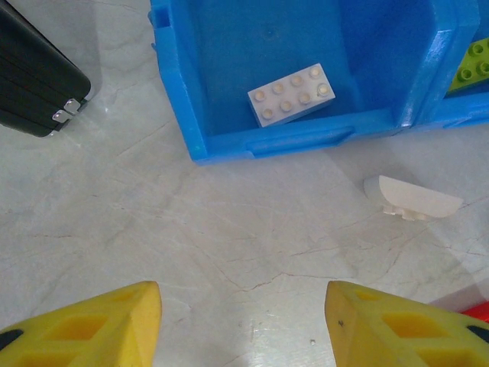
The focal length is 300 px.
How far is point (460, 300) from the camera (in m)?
0.24
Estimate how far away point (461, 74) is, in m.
0.23
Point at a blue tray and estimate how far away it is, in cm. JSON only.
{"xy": [387, 53], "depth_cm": 19.7}
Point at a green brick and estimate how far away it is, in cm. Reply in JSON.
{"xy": [472, 72], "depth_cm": 23.3}
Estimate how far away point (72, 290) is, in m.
0.25
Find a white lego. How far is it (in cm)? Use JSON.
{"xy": [298, 95], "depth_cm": 23.9}
